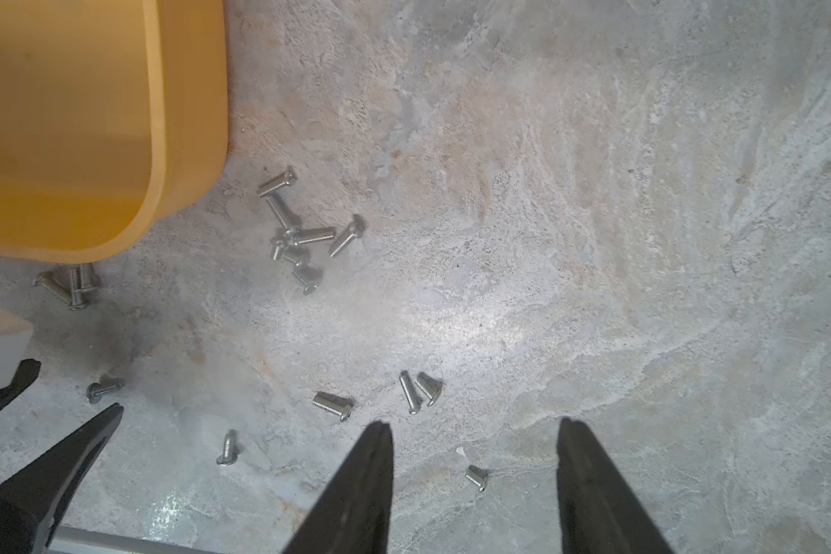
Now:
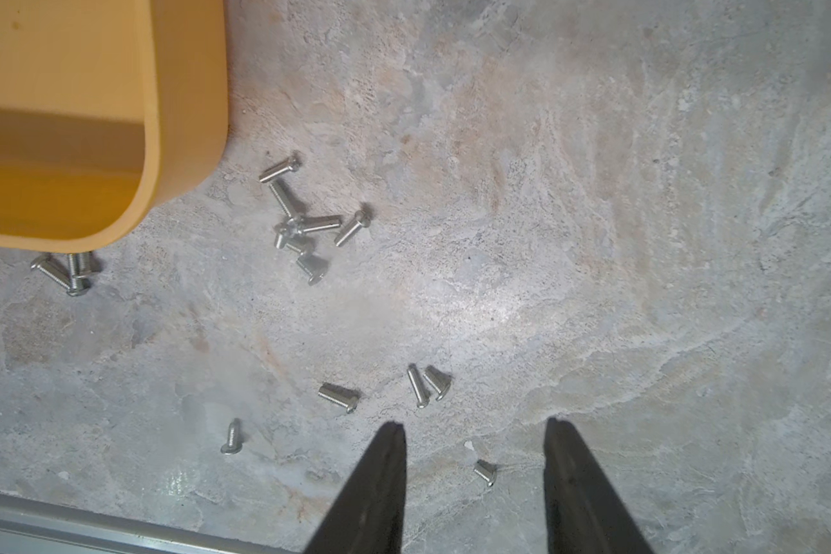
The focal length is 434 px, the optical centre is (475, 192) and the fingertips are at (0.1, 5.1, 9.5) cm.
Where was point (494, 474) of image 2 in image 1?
[485, 479]
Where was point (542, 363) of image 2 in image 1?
[530, 367]
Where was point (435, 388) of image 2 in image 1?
[427, 394]
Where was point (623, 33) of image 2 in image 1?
[596, 53]
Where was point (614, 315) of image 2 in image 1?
[596, 319]
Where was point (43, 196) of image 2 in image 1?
[49, 212]
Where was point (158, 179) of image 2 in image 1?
[164, 189]
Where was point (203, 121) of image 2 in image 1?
[206, 136]
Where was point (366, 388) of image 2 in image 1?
[360, 396]
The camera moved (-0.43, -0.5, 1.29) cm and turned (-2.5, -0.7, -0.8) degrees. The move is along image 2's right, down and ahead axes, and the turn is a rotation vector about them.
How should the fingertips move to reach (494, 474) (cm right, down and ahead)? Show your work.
Match in image 1: (485, 479)
Lens distortion: small
Corrected for the turn = (485, 479) rotated by (2.5, 0.7, 0.8) degrees = (486, 453)
Parallax in y = 453 - 474 = -21 px
Pixels from centre = 453 - 192 = 261 px
Depth = (focal length * move down - pixels from centre * move ahead) / parallax = (434 * (-0.5) - 261 * 1.29) / (-21) = (-217 - 336.69) / (-21) = -553.69 / (-21) = 26.4 cm
Right of the camera ~ 1.2 cm
Down from the camera ~ 15.9 cm
Offset = (right, down, depth) - fingertips = (1.2, 15.9, 26.4) - (0.1, 5.1, 9.5) = (1.1, 10.8, 16.9) cm
If I closed now, would that point be between the fingertips? no
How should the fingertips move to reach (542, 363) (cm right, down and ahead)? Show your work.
Match in image 1: (530, 367)
Lens distortion: small
Corrected for the turn = (530, 367) rotated by (2.5, 0.7, 0.8) degrees = (532, 346)
Parallax in y = 346 - 363 = -17 px
Pixels from centre = 346 - 192 = 154 px
Depth = (focal length * move down - pixels from centre * move ahead) / parallax = (434 * (-0.5) - 154 * 1.29) / (-17) = (-217 - 198.66) / (-17) = -415.66 / (-17) = 24.5 cm
Right of the camera ~ 3.8 cm
Down from the camera ~ 9.0 cm
Offset = (right, down, depth) - fingertips = (3.8, 9.0, 24.5) - (0.1, 5.1, 9.5) = (3.7, 3.9, 15.0) cm
If I closed now, would that point be between the fingertips? no
